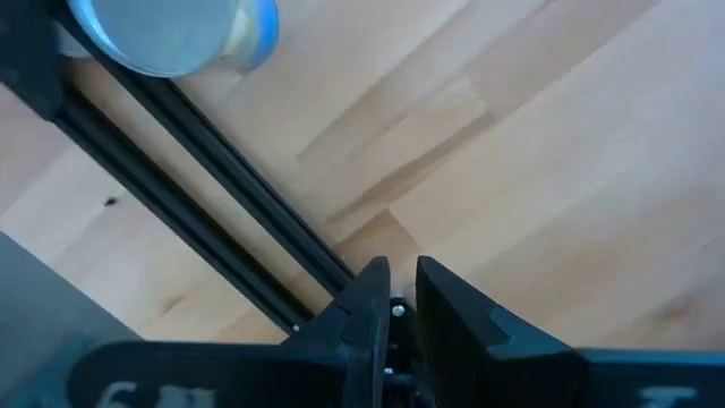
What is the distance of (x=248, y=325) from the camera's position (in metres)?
0.33

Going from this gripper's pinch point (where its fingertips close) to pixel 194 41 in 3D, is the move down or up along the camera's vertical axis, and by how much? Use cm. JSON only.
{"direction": "up", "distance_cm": 9.3}

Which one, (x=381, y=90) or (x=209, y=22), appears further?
(x=381, y=90)

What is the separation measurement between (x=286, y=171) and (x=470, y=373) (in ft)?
0.79

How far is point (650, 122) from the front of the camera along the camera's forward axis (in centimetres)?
27.5

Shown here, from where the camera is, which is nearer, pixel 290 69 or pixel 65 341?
pixel 290 69

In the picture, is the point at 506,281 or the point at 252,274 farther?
the point at 506,281

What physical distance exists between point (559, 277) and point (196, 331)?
32.9 cm

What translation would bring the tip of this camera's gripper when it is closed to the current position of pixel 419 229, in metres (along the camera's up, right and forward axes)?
(0.001, 0.034, 0.193)

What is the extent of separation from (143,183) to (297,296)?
15.0cm

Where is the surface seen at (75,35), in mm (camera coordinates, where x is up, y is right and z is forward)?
(108, -183, 228)

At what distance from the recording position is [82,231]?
296 millimetres

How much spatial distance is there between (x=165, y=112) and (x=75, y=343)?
1549mm

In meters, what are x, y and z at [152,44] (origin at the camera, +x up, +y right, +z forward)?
(0.073, -0.095, 0.162)

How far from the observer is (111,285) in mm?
314

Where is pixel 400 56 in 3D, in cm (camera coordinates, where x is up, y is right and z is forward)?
(10.6, 2.4, 25.5)

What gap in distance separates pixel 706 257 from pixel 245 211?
1.304ft

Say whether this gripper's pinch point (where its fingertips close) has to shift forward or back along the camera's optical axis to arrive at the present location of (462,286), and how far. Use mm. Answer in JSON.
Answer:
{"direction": "back", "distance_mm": 26}

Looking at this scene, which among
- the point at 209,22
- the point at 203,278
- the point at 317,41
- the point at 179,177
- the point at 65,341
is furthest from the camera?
the point at 65,341

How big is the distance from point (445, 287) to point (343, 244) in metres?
0.23

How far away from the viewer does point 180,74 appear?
0.17 meters

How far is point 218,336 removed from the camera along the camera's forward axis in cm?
33.5

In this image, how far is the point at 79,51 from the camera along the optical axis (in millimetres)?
232

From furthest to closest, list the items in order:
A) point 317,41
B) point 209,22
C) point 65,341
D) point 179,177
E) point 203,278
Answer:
point 65,341, point 203,278, point 179,177, point 317,41, point 209,22

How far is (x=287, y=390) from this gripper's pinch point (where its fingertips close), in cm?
7.6

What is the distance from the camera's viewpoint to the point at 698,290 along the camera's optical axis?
0.33m

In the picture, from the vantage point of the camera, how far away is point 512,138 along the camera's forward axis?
278 millimetres
